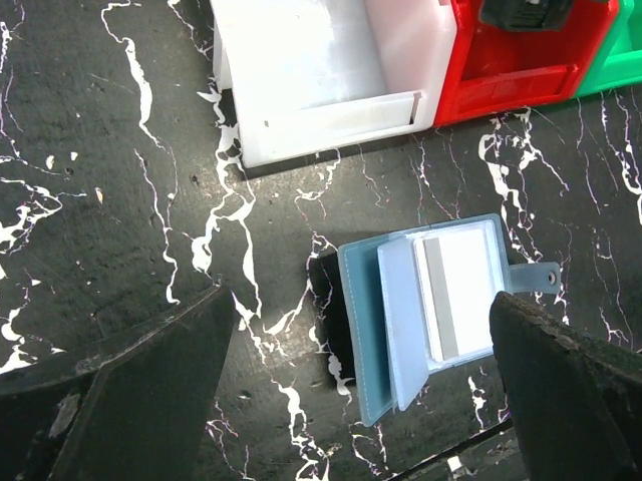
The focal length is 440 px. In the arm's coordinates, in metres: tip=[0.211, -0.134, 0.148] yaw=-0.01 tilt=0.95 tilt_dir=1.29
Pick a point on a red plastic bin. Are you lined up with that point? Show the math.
Red plastic bin: pixel (519, 55)
Going straight down, the gripper lands at: (285, 277)
Gap right in the picture ≈ 0.174 m
Gap up in the picture ≈ 0.168 m
Picture right, in the arm's axes = (cos(yaw), sin(yaw)) = (cos(-0.01), sin(-0.01)) = (1.000, -0.010)
Picture up, in the arm's axes = (-sin(yaw), cos(yaw)) = (0.010, 1.000)
Move = gap right × picture right + gap up × picture up = 0.174 × (1.000, -0.010) + 0.168 × (0.010, 1.000) = (0.176, 0.166) m
Target = tip + move = (0.211, -0.134) + (0.176, 0.166) = (0.387, 0.032) m
Distance to move = √(0.176² + 0.166²) = 0.242 m
Lined up (within 0.02 m)? 0.242 ≥ 0.02, so no
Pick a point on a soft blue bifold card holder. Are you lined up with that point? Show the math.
Soft blue bifold card holder: pixel (377, 261)
Going straight down, the gripper lands at: (285, 277)
Gap right in the picture ≈ 0.043 m
Gap up in the picture ≈ 0.011 m
Picture right, in the arm's axes = (cos(yaw), sin(yaw)) = (cos(-0.01), sin(-0.01)) = (1.000, -0.010)
Picture up, in the arm's axes = (-sin(yaw), cos(yaw)) = (0.010, 1.000)
Move = gap right × picture right + gap up × picture up = 0.043 × (1.000, -0.010) + 0.011 × (0.010, 1.000) = (0.043, 0.011) m
Target = tip + move = (0.211, -0.134) + (0.043, 0.011) = (0.254, -0.123) m
Distance to move = √(0.043² + 0.011²) = 0.044 m
Lined up (within 0.02 m)? 0.044 ≥ 0.02, so no
